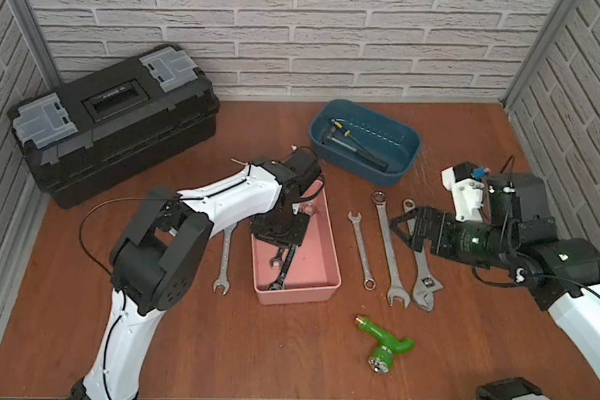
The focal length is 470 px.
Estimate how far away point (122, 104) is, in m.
0.974
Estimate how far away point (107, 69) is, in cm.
104.3
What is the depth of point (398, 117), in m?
1.206
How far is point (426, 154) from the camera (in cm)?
112.5
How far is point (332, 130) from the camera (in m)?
1.145
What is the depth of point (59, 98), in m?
0.986
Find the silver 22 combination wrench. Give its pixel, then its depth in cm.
(396, 292), 90.4 cm
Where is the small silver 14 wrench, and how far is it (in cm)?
(369, 282), 91.4 cm
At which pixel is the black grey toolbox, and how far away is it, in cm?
(80, 137), 92.1 cm
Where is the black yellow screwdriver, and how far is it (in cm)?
(335, 121), 116.0 cm
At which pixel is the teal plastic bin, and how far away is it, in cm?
(359, 141), 113.7 cm
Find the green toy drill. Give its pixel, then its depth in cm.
(381, 358), 79.9 cm
